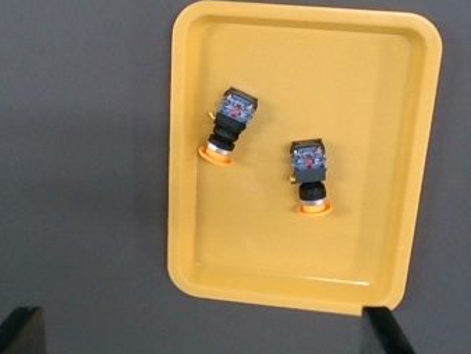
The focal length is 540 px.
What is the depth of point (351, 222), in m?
0.605
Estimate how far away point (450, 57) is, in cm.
54.7
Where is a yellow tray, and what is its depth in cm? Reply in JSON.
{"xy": [343, 77], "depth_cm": 56.4}
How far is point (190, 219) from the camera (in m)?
0.620
